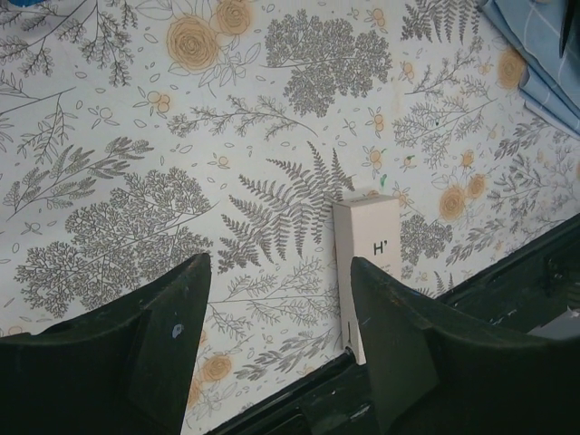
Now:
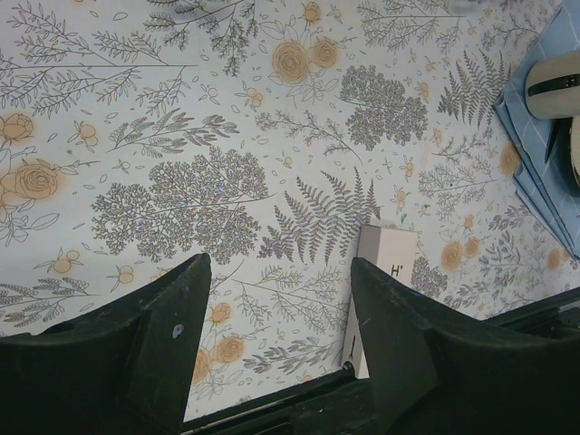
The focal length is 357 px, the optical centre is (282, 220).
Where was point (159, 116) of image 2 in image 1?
[52, 161]
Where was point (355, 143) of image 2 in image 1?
[302, 114]
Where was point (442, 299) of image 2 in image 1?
[449, 253]
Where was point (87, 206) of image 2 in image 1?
[10, 280]
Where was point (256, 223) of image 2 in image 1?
[206, 239]
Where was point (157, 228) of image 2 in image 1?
[96, 279]
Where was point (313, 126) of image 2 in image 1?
[242, 111]
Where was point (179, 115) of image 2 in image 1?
[76, 152]
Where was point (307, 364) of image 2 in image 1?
[306, 358]
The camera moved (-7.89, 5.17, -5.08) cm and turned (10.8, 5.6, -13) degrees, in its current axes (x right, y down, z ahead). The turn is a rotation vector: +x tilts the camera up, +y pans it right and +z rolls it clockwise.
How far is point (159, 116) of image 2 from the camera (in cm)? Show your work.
In image 1: (52, 161)
Lens distortion: small
Without the rotation = (52, 161) rotated by (-10.8, -5.6, 13) degrees = (20, 170)
Disparity in x = 20 - 159 = -139 px
Pixels from centre = 20 - 282 = -262 px
Depth = (focal length * move right - pixels from centre * move ahead) / disparity = (357 * (-7.89) - (-262) * (-5.08)) / (-139) = (-2816.73 - 1330.96) / (-139) = -4147.69 / (-139) = 29.8 cm
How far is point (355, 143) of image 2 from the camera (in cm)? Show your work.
In image 1: (302, 114)
Lens distortion: small
Without the rotation = (302, 114) rotated by (-10.8, -5.6, 13) degrees = (282, 187)
Disparity in x = 282 - 355 = -73 px
Pixels from centre = 282 - 282 = 0 px
Depth = (focal length * move right - pixels from centre * move ahead) / disparity = (357 * (-7.89) - 0 * (-5.08)) / (-73) = (-2816.73 - 0) / (-73) = -2816.73 / (-73) = 38.6 cm
